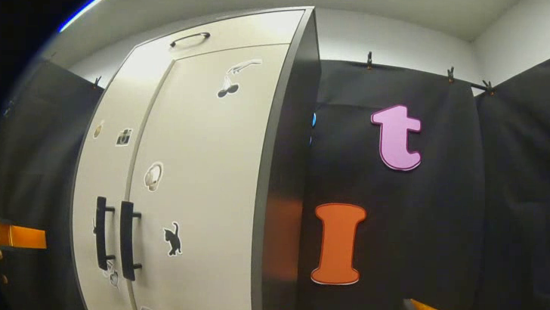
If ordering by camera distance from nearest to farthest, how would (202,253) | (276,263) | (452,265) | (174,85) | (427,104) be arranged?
(202,253) < (276,263) < (174,85) < (452,265) < (427,104)

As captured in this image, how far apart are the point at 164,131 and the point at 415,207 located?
769 mm

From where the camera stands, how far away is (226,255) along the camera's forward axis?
0.33m

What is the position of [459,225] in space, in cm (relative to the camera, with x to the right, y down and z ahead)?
(62.8, 25.2, 61.0)

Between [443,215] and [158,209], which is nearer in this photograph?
[158,209]

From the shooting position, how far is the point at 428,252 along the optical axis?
608 mm

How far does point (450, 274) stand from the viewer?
21.49 inches

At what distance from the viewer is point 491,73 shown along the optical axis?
3.425 feet

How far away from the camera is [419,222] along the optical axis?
2.162 ft

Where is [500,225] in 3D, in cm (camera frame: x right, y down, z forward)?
(75.6, 23.3, 51.3)

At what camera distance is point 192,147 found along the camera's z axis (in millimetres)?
395

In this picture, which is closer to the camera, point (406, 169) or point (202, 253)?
point (202, 253)

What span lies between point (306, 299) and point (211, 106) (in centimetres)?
68.3

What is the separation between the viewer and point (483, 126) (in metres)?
0.73

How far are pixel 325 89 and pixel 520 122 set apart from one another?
31.50 inches

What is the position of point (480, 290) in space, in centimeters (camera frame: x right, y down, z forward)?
(70.1, 51.2, 47.2)

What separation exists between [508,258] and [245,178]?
0.84 metres

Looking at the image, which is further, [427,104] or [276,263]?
[427,104]

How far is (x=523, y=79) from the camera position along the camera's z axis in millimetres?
517

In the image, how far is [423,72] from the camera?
935mm

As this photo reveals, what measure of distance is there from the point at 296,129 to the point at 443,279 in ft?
2.38

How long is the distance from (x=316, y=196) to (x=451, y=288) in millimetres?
613

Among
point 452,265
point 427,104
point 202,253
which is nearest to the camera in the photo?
point 202,253
